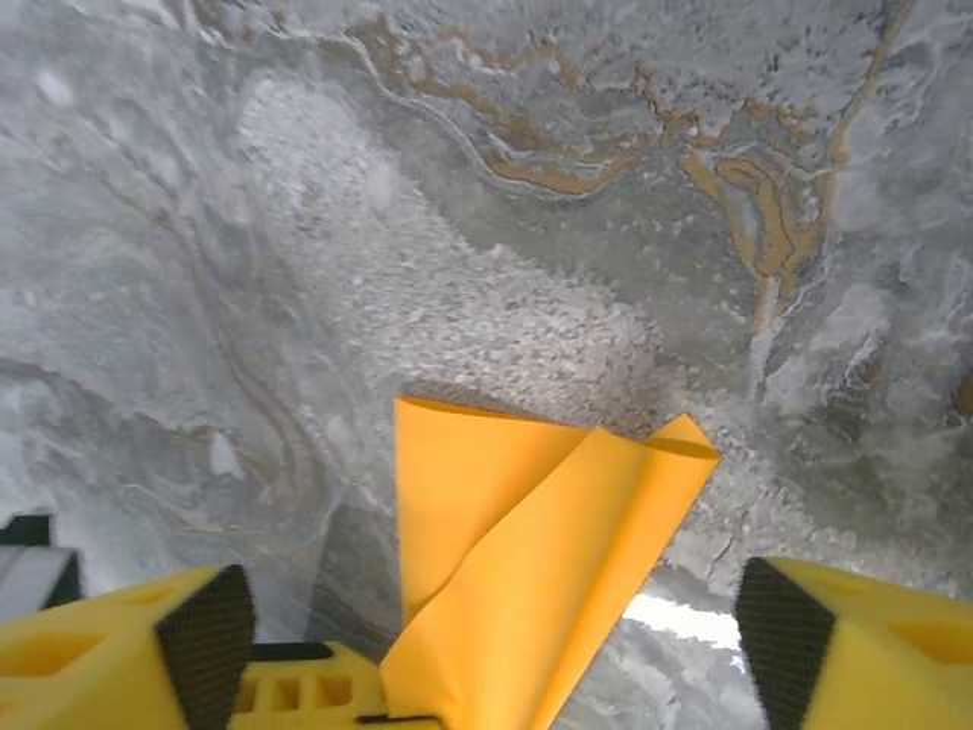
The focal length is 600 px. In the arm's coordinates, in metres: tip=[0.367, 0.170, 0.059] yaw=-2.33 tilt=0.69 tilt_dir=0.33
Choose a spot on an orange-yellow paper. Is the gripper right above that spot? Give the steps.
Orange-yellow paper: at (535, 523)
Going straight down, the gripper lands at: (594, 518)
Offset right in the image ≈ -0.014 m
Offset up in the image ≈ -0.005 m
Image right, in the arm's axes = (cos(yaw), sin(yaw)) = (cos(-2.33), sin(-2.33)) = (-0.688, -0.725)
Image up, in the arm's axes = (-sin(yaw), cos(yaw)) = (0.725, -0.688)
Move = offset right × image right + offset up × image up = -0.014 × (-0.688, -0.725) + (-0.005) × (0.725, -0.688) = (0.006, 0.014) m
Goal = tip + move = (0.367, 0.170) + (0.006, 0.014) = (0.373, 0.184) m
Distance to move = √(0.006² + 0.014²) = 0.015 m
Lined up (within 0.02 m)? 0.015 < 0.02, so yes
